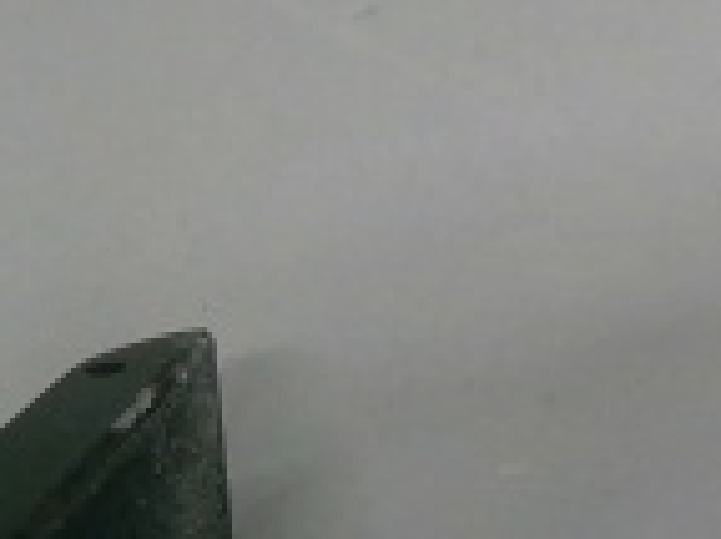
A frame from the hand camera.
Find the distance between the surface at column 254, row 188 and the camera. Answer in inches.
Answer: 5.3
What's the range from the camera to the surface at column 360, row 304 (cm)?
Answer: 12.4
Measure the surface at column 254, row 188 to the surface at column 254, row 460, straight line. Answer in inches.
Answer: 1.4
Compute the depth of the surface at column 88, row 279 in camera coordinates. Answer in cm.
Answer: 13.1
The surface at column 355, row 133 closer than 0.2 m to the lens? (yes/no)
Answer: yes
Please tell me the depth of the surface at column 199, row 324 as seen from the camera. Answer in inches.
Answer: 5.0
